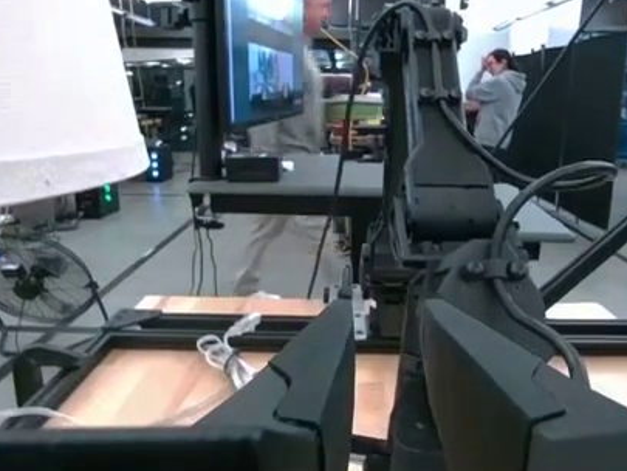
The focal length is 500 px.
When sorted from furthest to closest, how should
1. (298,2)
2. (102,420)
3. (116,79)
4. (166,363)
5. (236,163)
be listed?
(298,2) → (236,163) → (166,363) → (102,420) → (116,79)

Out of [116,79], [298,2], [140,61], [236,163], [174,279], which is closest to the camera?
[116,79]

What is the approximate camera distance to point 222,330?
0.672 m

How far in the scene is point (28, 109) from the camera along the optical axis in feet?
0.601

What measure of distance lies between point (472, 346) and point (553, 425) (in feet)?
0.079

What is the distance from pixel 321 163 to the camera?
1263 millimetres

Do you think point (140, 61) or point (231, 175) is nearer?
point (231, 175)

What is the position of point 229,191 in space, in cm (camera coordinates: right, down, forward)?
(-16.9, -9.0, 103.2)

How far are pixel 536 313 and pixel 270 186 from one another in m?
0.815

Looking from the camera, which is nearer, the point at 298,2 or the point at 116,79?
the point at 116,79

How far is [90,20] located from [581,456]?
24.0 centimetres

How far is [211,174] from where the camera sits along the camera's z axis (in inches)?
42.23

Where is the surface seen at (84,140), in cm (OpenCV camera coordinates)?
(-9.1, -3.8, 20.4)

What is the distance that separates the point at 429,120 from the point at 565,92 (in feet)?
13.349

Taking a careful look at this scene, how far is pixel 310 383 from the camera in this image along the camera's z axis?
6.9cm

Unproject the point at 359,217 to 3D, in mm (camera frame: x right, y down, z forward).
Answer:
(94, -36, 1001)

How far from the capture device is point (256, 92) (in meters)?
1.102

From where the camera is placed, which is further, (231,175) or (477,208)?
(231,175)

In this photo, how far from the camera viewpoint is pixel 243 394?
6.7 centimetres

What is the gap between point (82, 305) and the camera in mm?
2462

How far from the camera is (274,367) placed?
7.4cm

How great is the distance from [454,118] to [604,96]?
150.84 inches

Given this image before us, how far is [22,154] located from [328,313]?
139 millimetres
